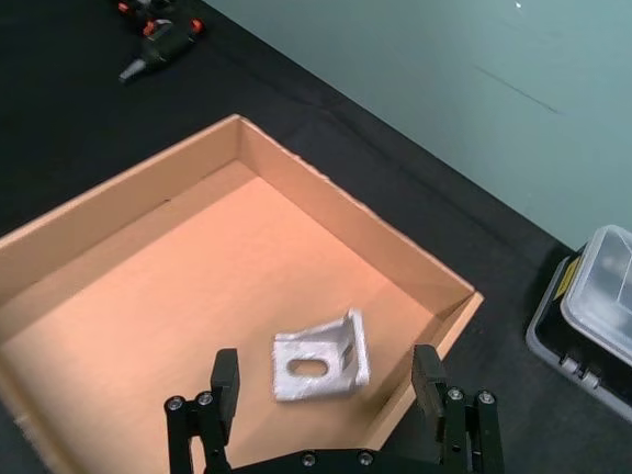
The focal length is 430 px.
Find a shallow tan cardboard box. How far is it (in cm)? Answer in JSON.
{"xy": [98, 314], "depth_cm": 24.1}
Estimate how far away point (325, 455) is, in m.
0.11
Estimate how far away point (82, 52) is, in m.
0.39
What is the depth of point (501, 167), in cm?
61.8
